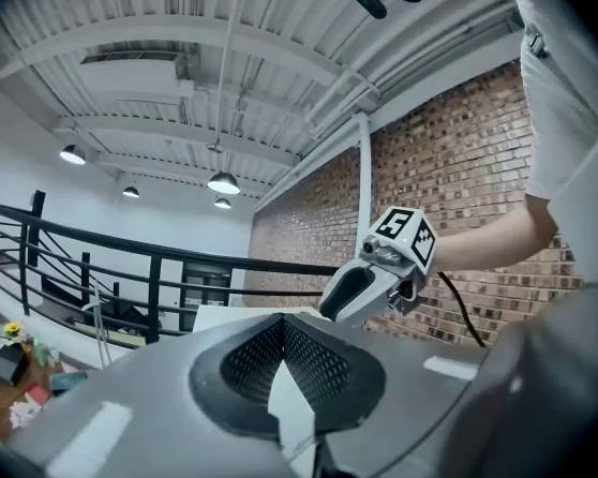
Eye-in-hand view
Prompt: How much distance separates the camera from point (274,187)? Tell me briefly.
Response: 12.1 feet, roughly.

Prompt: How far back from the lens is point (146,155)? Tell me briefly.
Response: Depth: 9.8 feet.

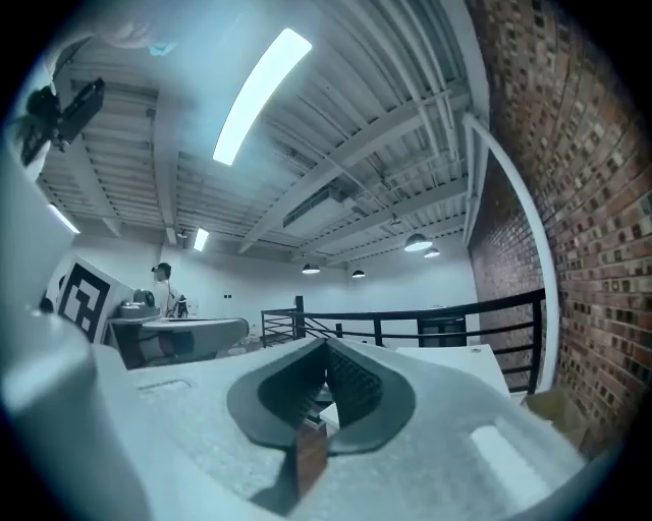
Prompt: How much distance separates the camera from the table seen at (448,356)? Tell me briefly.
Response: 2.2 feet, roughly.

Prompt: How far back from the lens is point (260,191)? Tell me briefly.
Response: Depth: 7.9 feet.

